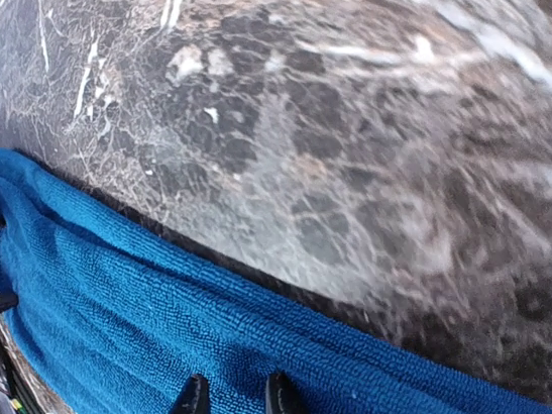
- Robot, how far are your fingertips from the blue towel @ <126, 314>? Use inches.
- 2.3 inches.
